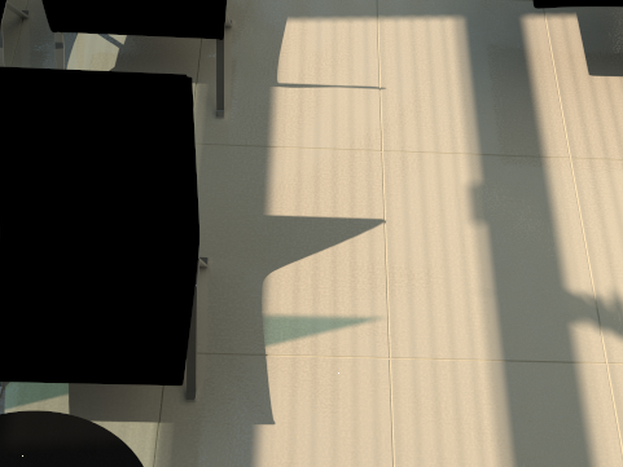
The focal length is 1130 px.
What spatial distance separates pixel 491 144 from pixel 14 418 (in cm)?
269

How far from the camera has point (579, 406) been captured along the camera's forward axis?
13.2 feet

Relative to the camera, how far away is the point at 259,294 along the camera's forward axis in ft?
14.3

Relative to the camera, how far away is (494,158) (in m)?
4.95

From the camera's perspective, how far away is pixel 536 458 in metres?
3.87

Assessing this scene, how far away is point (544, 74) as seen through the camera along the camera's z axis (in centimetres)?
536

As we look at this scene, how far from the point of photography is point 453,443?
3.91 m

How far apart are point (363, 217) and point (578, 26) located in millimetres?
1719

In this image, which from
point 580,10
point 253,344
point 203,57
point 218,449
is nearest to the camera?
point 218,449

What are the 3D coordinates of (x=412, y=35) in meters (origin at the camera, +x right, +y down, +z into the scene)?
(0.48, -0.92, 5.53)

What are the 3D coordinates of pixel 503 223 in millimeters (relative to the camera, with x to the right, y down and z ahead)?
(790, -42, 4675)

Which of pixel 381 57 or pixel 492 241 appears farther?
pixel 381 57

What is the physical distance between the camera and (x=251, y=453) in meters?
3.86

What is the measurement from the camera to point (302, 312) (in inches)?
170

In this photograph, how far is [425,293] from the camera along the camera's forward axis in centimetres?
440

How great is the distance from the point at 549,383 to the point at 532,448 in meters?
0.30

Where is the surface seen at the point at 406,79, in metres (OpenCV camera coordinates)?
(0.44, -0.69, 5.30)

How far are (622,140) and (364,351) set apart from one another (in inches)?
66.8

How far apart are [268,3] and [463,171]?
4.64 feet

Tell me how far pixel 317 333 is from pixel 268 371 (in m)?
0.26

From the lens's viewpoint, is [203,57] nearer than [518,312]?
No

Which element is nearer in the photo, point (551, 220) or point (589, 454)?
point (589, 454)

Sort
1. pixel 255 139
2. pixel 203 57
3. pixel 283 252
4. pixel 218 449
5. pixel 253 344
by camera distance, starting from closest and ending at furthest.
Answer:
pixel 218 449 < pixel 253 344 < pixel 283 252 < pixel 255 139 < pixel 203 57
